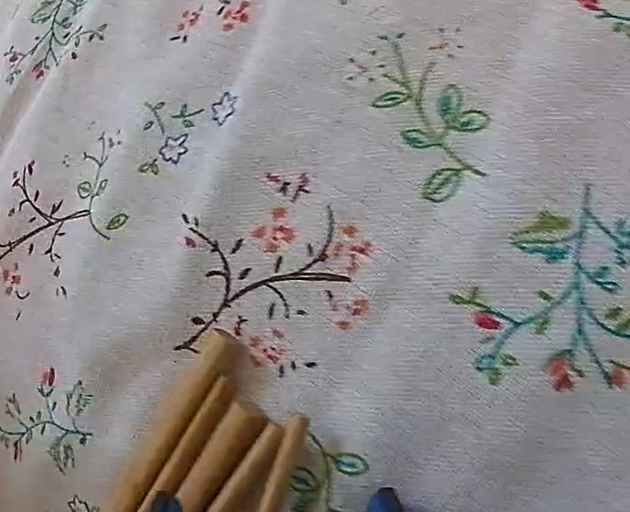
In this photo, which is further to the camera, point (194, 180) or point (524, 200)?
point (194, 180)

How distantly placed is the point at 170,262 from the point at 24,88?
0.11 m

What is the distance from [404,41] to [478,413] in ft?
0.30

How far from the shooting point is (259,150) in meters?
0.15

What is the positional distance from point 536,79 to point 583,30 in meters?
0.02

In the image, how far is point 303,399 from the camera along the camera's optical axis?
0.13 m

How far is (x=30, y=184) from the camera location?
180 millimetres

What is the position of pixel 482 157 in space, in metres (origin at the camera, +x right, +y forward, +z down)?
(0.037, 0.123, -0.023)

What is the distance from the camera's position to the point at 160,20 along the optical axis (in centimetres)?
17.0

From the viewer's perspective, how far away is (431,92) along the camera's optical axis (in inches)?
5.15

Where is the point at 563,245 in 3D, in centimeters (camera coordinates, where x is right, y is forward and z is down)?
(5.2, 11.2, -0.4)

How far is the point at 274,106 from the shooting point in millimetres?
146

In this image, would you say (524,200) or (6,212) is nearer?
(524,200)

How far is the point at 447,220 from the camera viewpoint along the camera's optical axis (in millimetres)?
124

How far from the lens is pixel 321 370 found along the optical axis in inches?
5.07

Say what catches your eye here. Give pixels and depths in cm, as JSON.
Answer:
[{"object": "loose chopsticks", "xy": [207, 459], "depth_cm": 13.0}]

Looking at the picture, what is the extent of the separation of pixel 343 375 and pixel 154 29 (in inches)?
4.95

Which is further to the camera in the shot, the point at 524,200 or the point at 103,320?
the point at 103,320
